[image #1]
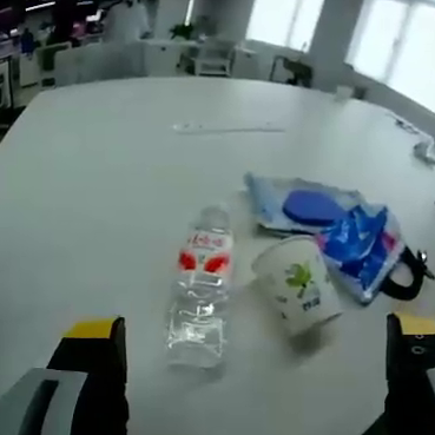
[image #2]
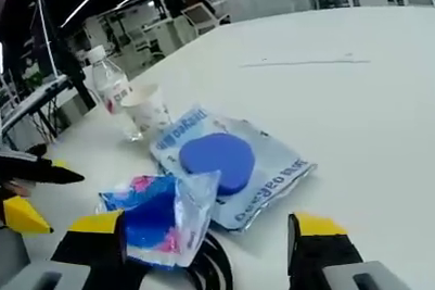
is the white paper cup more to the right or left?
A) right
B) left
B)

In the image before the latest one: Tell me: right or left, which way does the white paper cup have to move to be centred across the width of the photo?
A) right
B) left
B)

